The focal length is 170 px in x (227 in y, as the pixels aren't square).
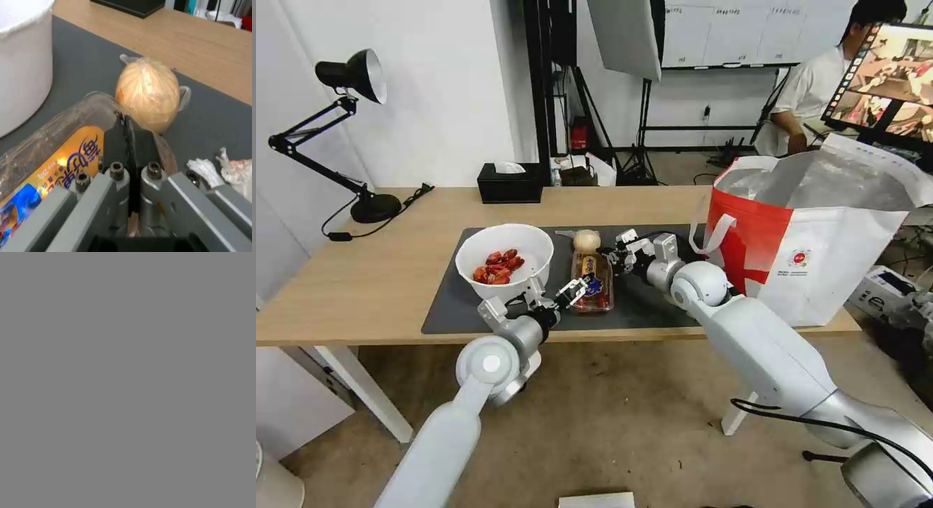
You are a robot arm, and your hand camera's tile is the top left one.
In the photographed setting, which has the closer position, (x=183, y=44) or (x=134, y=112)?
(x=134, y=112)

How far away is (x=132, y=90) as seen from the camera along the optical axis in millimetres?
184

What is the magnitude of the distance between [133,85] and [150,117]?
0.031 meters

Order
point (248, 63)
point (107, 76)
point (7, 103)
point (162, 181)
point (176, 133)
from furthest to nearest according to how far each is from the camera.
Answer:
point (248, 63), point (107, 76), point (176, 133), point (7, 103), point (162, 181)

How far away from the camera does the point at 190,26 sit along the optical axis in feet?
1.447

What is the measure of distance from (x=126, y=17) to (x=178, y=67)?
0.214 m

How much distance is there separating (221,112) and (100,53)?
21.6 centimetres

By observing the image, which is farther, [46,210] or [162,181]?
[162,181]

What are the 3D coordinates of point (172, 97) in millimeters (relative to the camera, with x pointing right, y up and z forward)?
(49, 23, 187)

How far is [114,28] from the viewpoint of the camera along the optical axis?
0.405 m

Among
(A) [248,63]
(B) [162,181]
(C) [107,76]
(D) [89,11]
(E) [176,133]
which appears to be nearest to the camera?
(B) [162,181]

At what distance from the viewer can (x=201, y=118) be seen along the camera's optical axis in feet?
0.768

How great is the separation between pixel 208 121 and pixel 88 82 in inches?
6.89

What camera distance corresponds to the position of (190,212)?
0.226 ft

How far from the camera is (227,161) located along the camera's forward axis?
0.584 feet

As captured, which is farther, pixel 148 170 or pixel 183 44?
pixel 183 44

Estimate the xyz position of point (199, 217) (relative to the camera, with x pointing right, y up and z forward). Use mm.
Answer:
(27, -25, 64)

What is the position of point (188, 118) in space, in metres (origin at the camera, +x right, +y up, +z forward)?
(0.081, 0.007, 0.231)

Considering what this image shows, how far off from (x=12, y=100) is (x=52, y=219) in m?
0.157

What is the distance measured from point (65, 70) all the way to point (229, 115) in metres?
0.253

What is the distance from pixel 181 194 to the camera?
0.072 m

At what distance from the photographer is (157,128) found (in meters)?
0.191

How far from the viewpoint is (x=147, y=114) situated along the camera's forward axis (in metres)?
0.182
